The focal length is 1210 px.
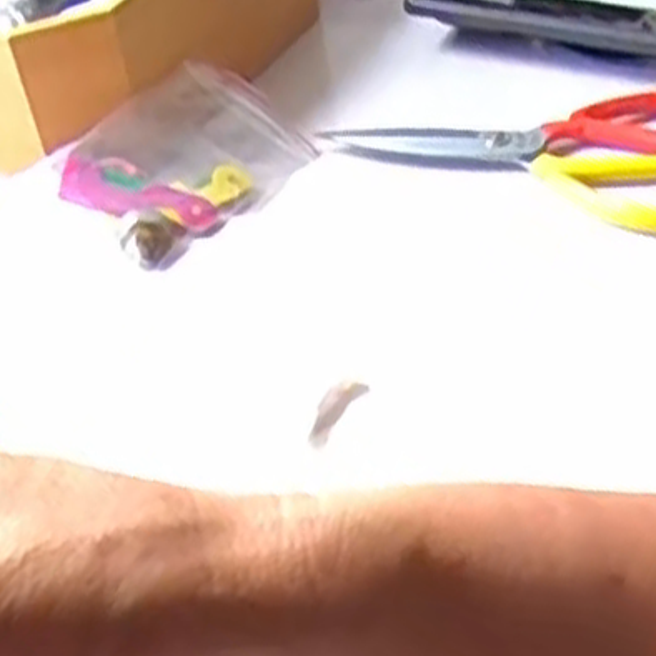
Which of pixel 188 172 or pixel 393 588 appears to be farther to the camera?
pixel 188 172

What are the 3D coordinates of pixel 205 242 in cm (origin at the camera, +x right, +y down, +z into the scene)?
(-5.1, -3.6, 50.4)

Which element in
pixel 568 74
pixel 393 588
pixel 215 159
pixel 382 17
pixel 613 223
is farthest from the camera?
pixel 382 17

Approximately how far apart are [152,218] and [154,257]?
0.62 inches

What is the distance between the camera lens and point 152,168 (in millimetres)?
516

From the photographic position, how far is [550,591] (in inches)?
9.62

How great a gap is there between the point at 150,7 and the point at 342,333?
0.17 metres

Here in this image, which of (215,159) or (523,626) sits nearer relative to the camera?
(523,626)

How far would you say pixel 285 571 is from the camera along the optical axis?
228 mm

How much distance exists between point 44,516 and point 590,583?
0.11 metres

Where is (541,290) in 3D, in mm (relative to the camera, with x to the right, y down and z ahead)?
(86, -15, 484)

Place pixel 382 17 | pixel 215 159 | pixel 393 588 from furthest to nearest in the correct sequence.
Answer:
pixel 382 17 > pixel 215 159 > pixel 393 588

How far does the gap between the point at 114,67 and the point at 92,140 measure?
1.41 inches

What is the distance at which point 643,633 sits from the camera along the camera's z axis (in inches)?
9.78

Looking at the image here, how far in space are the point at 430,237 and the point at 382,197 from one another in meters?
0.03

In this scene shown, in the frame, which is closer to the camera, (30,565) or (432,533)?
(30,565)

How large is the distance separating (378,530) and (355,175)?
1.043 ft

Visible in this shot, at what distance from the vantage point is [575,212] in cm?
48.9

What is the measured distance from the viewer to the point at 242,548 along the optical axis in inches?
8.98

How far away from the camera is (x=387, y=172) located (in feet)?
1.75

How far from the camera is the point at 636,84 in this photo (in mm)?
567

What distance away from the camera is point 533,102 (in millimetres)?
623

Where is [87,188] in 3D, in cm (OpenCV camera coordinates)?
(-9.9, -5.7, 49.3)
